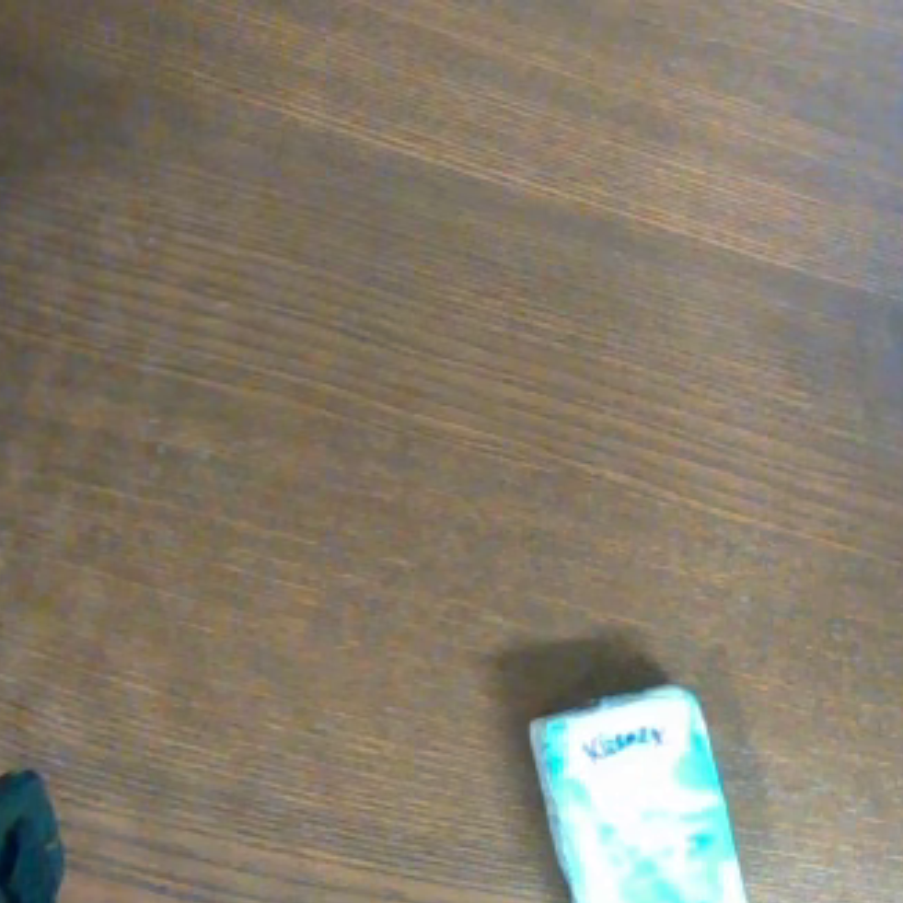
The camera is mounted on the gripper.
How far apart sideways are the gripper tips and the teal tissue pack at (622, 749), and in what direction? Report lengths in cm. Number only. Positive means left. Answer: -3.6
Please estimate how far the teal tissue pack at (622, 749) lies ahead of the gripper tips along its pointing axis. Report lengths in cm. Number only. Answer: 14.6
